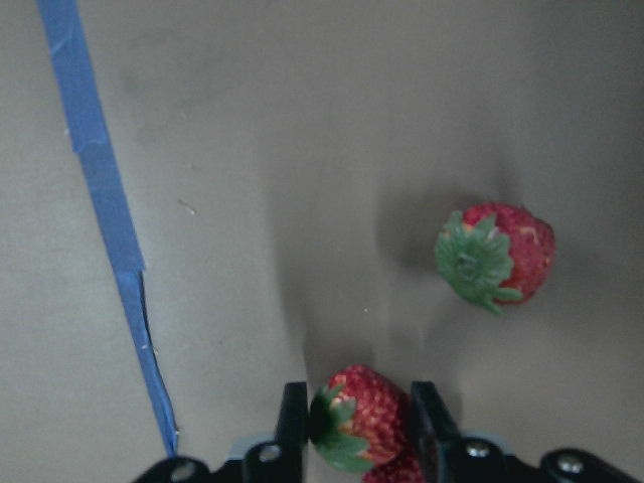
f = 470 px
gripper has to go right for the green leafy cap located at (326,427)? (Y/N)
N
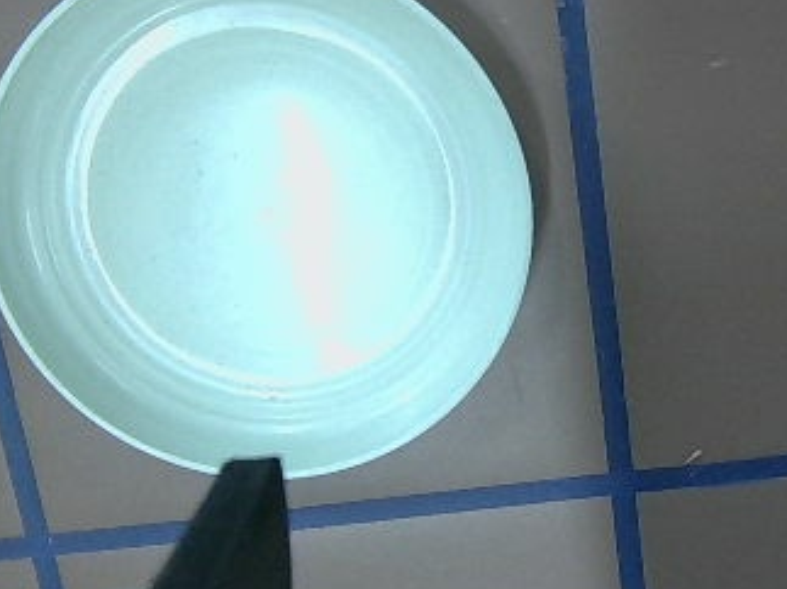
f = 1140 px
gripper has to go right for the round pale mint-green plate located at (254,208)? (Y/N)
N
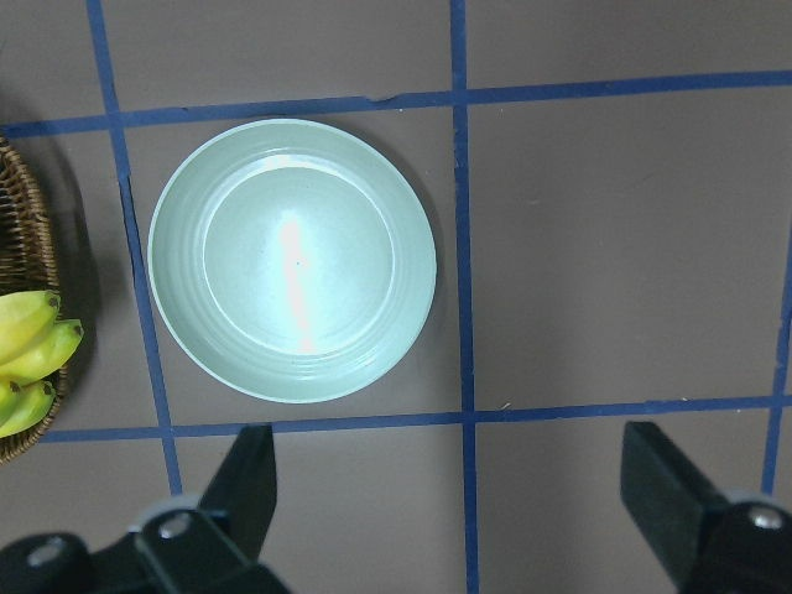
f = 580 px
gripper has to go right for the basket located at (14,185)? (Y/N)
N
